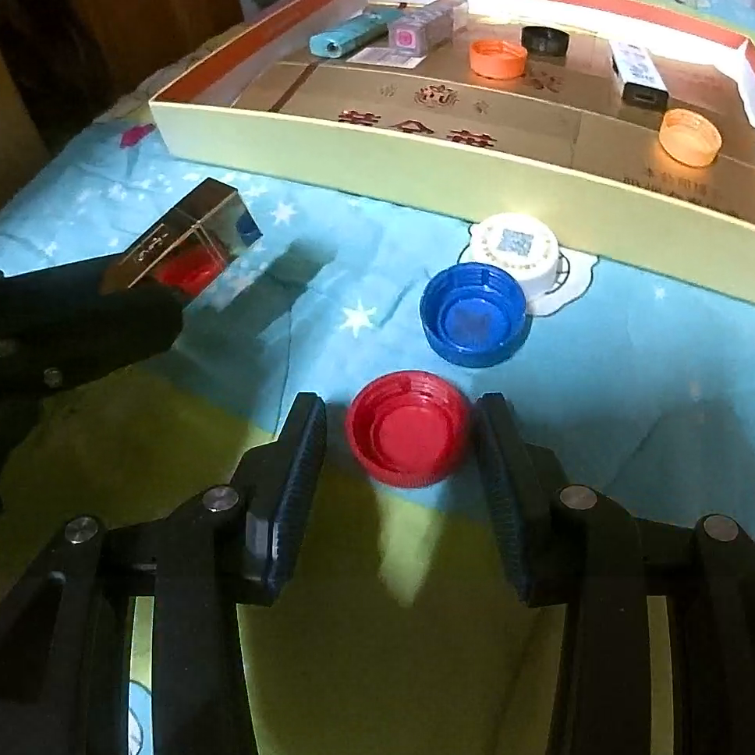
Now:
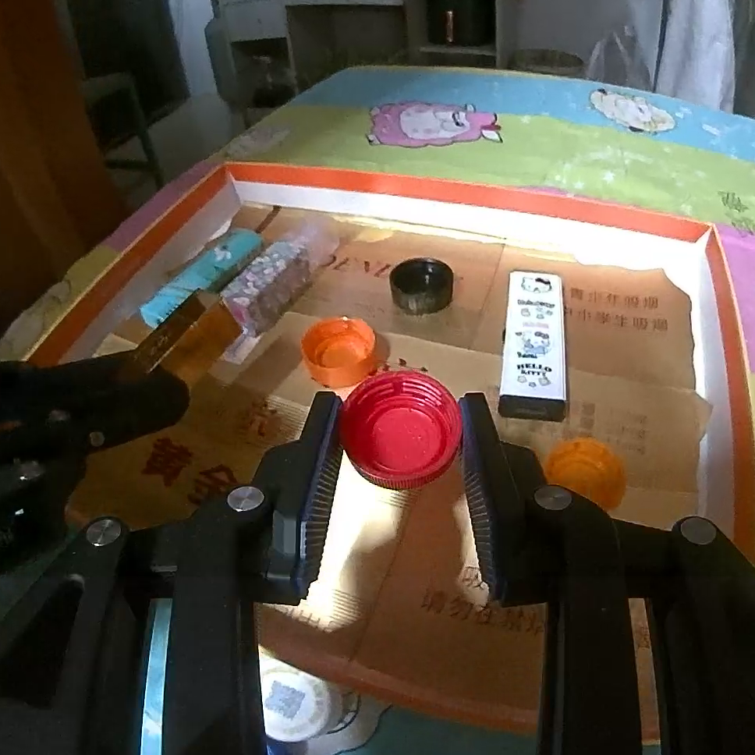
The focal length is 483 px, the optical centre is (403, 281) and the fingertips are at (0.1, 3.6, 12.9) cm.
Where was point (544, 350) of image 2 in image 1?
[645, 71]
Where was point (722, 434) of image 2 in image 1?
out of view
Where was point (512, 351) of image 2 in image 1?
[623, 68]
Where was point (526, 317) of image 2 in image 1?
[627, 56]
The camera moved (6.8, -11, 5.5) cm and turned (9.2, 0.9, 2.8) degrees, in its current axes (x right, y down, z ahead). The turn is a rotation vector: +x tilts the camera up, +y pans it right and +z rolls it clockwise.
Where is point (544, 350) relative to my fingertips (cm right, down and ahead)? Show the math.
Match in image 1: (645, 71)
Lens distortion: too large to triangulate
Depth ≈ 18.2 cm
Right of the camera ≈ 5.5 cm
Down from the camera ≈ 2.7 cm
From the fingertips = (right, down, depth) − fingertips = (5.5, 2.7, 18.2) − (0.1, 3.6, 12.9) = (5.4, -0.9, 5.3) cm
Between the fingers? no
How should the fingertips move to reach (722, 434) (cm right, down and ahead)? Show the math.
Match in image 1: out of view, so can't triangulate
Depth ≈ 14.7 cm
Right of the camera ≈ 12.1 cm
Down from the camera ≈ 5.8 cm
From the fingertips = (right, down, depth) − fingertips = (12.1, 5.8, 14.7) − (0.1, 3.6, 12.9) = (12.0, 2.2, 1.8) cm
Between the fingers? no
